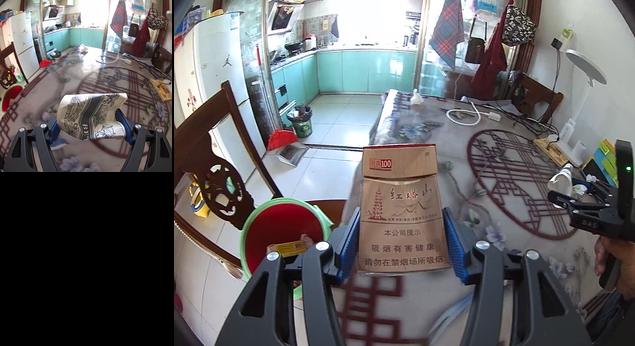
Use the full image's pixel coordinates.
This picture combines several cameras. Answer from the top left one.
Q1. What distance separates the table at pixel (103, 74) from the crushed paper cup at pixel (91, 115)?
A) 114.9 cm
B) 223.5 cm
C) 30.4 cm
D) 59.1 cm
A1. C)

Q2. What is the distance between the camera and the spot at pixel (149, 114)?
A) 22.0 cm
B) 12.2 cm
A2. A)

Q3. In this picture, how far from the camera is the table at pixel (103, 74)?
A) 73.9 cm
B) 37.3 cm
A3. B)

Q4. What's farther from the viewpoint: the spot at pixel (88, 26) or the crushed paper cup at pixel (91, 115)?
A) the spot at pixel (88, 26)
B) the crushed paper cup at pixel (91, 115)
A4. A)

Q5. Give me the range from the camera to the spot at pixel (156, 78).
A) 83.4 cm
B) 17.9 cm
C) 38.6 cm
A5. C)

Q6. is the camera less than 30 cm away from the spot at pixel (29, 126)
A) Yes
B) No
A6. A)

